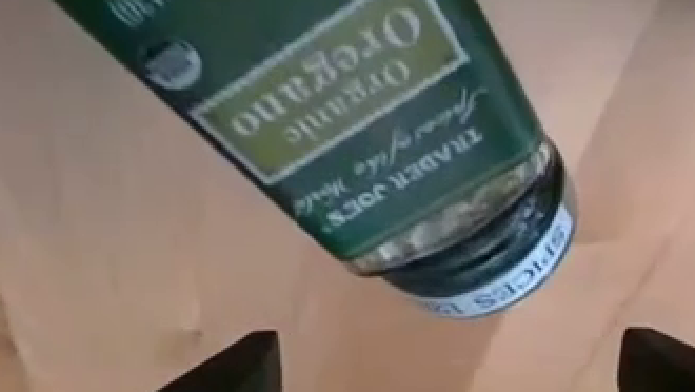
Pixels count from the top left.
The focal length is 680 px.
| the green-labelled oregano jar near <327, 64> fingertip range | 5.0 centimetres |
